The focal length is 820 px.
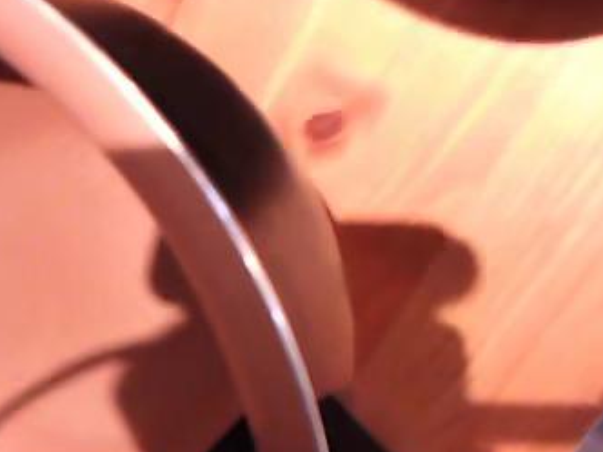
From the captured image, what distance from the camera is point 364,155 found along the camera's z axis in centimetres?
33.2

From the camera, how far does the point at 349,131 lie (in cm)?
33.1

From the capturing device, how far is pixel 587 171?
31.6 centimetres

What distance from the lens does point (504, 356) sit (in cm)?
33.2

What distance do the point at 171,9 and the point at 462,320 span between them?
173mm

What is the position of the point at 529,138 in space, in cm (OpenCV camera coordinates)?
(8.6, -3.3, 31.9)

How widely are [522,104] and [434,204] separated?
0.163 ft

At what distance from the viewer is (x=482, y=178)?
0.324 metres

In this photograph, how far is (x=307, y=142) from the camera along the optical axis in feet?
1.102

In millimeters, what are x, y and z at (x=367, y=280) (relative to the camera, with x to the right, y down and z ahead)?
(27, 22, 338)

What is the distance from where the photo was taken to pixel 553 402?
0.331m

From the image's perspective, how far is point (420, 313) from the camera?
0.336 m

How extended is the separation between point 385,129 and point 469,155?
0.034 metres

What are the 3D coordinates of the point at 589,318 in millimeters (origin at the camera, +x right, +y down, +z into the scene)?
(111, 36, 323)

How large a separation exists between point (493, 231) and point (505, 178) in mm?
21

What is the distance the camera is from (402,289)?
336 millimetres
